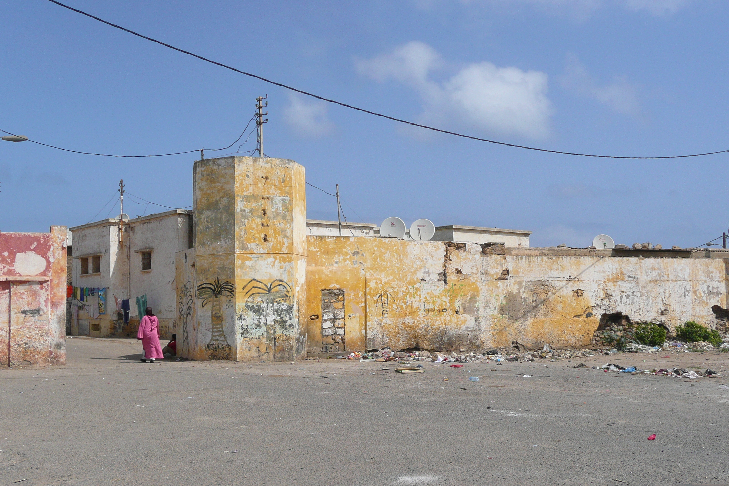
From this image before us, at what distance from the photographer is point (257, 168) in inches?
537

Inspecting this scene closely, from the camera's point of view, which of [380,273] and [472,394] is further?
[380,273]

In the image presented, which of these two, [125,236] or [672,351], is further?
[125,236]

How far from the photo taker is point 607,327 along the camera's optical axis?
656 inches

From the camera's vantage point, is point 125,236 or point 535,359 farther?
point 125,236

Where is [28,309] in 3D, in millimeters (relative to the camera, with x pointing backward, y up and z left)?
(-12352, -1300, 6514)

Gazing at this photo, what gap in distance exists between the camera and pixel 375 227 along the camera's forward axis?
33656mm

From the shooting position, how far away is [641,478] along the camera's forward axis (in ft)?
15.6

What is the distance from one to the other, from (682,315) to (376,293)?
8.80 meters

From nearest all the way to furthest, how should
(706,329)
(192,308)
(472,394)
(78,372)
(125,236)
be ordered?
1. (472,394)
2. (78,372)
3. (192,308)
4. (706,329)
5. (125,236)

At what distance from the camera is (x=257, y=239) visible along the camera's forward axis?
1351cm

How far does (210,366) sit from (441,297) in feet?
18.7

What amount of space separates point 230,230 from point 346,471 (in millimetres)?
9165

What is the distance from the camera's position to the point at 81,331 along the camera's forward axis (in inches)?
1107

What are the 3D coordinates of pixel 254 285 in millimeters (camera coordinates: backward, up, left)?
(-13430, -897, 2327)

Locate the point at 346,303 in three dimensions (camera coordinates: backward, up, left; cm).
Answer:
(-1463, -139, 41)

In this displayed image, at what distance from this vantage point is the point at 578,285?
1636cm

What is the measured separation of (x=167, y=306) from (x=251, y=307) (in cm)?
1197

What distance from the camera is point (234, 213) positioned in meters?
13.5

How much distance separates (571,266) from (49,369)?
481 inches

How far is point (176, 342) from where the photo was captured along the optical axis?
15.1 m

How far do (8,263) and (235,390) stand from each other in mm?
6089

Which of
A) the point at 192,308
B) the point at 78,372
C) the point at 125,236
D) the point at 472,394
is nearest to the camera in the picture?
the point at 472,394
